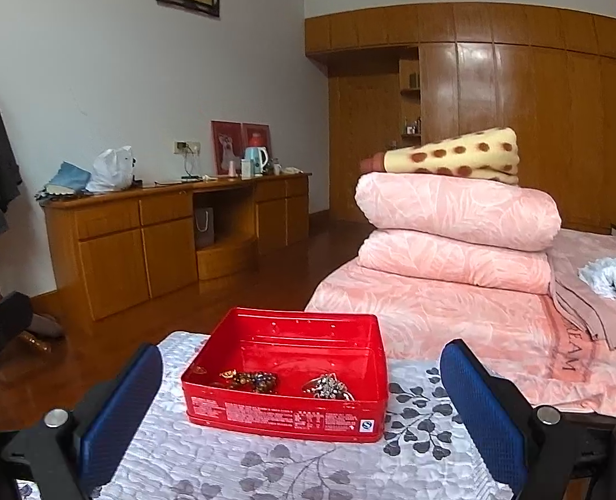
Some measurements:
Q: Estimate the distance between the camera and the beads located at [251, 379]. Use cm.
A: 45.5 cm
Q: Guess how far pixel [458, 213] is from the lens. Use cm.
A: 91.8 cm
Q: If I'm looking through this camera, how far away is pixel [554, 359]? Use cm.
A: 65.9 cm
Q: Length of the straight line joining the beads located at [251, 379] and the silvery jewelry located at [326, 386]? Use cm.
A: 10.6 cm
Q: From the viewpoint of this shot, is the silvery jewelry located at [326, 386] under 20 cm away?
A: No
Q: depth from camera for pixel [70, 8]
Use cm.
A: 132.3 cm
